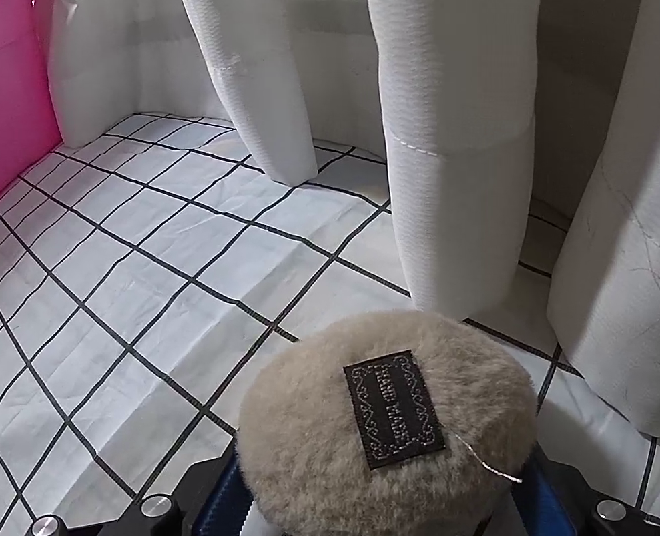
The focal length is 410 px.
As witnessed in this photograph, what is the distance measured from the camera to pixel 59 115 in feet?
0.973

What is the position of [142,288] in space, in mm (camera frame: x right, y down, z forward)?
(-84, 7, 170)

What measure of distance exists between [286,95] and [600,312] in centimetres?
15.3

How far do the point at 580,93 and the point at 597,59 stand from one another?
19mm

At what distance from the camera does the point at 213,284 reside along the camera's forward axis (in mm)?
165

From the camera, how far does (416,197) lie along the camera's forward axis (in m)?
0.115

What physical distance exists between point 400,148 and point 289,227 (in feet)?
0.275

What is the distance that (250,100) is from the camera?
178 mm

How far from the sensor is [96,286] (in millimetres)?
177

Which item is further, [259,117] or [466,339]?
[259,117]

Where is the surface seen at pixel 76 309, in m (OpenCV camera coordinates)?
(-0.121, 0.015, 0.168)

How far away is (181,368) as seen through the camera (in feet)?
0.456

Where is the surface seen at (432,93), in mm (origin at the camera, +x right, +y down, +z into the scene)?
(23, -42, 89)

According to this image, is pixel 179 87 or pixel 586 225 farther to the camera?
pixel 179 87

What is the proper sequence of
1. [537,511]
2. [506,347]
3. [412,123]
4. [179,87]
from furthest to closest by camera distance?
[179,87]
[506,347]
[412,123]
[537,511]

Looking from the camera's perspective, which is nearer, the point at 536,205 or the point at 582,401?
the point at 582,401

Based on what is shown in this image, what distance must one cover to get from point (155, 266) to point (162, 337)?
0.139 ft

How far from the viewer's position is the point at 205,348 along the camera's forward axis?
0.472 feet

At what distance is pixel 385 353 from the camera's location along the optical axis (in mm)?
91

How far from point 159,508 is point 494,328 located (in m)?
0.120

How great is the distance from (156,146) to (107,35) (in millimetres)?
125

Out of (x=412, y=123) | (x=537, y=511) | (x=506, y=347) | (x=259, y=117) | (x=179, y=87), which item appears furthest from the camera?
(x=179, y=87)

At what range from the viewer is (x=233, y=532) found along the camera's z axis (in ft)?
0.267
